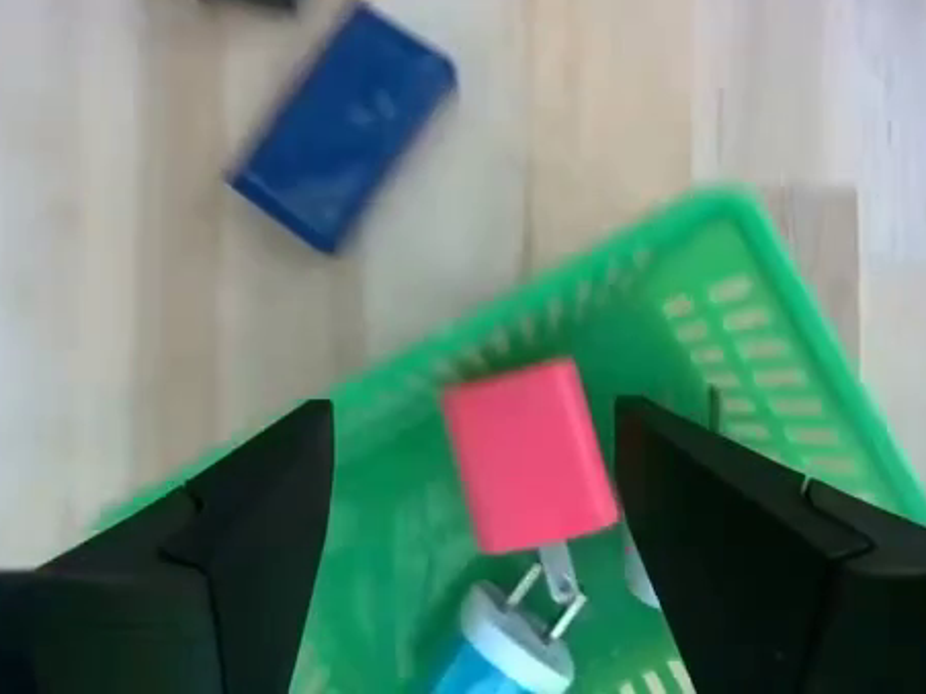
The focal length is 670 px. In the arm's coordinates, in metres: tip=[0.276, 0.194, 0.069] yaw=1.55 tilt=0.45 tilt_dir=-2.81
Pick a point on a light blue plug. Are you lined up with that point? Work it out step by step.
Light blue plug: at (502, 643)
Spot straight below the gripper: (504, 409)
Error right in the image ≈ -0.001 m
Error up in the image ≈ -0.060 m
Image right, in the arm's axes = (cos(yaw), sin(yaw)) = (cos(1.55), sin(1.55)) = (0.021, 1.000)
Image up, in the arm's axes = (-sin(yaw), cos(yaw)) = (-1.000, 0.021)
Move = error right × image right + error up × image up = -0.001 × (0.021, 1.000) + (-0.060) × (-1.000, 0.021) = (0.060, -0.002) m
New position = tip + move = (0.276, 0.194) + (0.060, -0.002) = (0.336, 0.192) m
Distance to move = √(0.060² + (-0.002)²) = 0.060 m
Lined up (within 0.02 m)? 0.060 ≥ 0.02, so no
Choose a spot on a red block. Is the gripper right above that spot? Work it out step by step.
Red block: at (529, 455)
Spot straight below the gripper: (504, 409)
Error right in the image ≈ 0.006 m
Error up in the image ≈ -0.011 m
Image right, in the arm's axes = (cos(yaw), sin(yaw)) = (cos(1.55), sin(1.55)) = (0.021, 1.000)
Image up, in the arm's axes = (-sin(yaw), cos(yaw)) = (-1.000, 0.021)
Move = error right × image right + error up × image up = 0.006 × (0.021, 1.000) + (-0.011) × (-1.000, 0.021) = (0.011, 0.006) m
New position = tip + move = (0.276, 0.194) + (0.011, 0.006) = (0.287, 0.200) m
Distance to move = √(0.011² + 0.006²) = 0.013 m
Lined up (within 0.02 m)? 0.013 < 0.02, so yes
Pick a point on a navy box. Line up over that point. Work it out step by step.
Navy box: at (343, 125)
Spot straight below the gripper: (504, 409)
Error right in the image ≈ -0.046 m
Error up in the image ≈ 0.076 m
Image right, in the arm's axes = (cos(yaw), sin(yaw)) = (cos(1.55), sin(1.55)) = (0.021, 1.000)
Image up, in the arm's axes = (-sin(yaw), cos(yaw)) = (-1.000, 0.021)
Move = error right × image right + error up × image up = -0.046 × (0.021, 1.000) + 0.076 × (-1.000, 0.021) = (-0.077, -0.044) m
New position = tip + move = (0.276, 0.194) + (-0.077, -0.044) = (0.199, 0.150) m
Distance to move = √((-0.077)² + (-0.044)²) = 0.089 m
Already lined up (within 0.02 m)? 0.089 ≥ 0.02, so no
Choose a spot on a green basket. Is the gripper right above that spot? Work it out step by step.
Green basket: at (736, 347)
Spot straight below the gripper: (504, 409)
Error right in the image ≈ 0.054 m
Error up in the image ≈ 0.015 m
Image right, in the arm's axes = (cos(yaw), sin(yaw)) = (cos(1.55), sin(1.55)) = (0.021, 1.000)
Image up, in the arm's axes = (-sin(yaw), cos(yaw)) = (-1.000, 0.021)
Move = error right × image right + error up × image up = 0.054 × (0.021, 1.000) + 0.015 × (-1.000, 0.021) = (-0.014, 0.054) m
New position = tip + move = (0.276, 0.194) + (-0.014, 0.054) = (0.262, 0.248) m
Distance to move = √((-0.014)² + 0.054²) = 0.056 m
Lined up (within 0.02 m)? 0.056 ≥ 0.02, so no
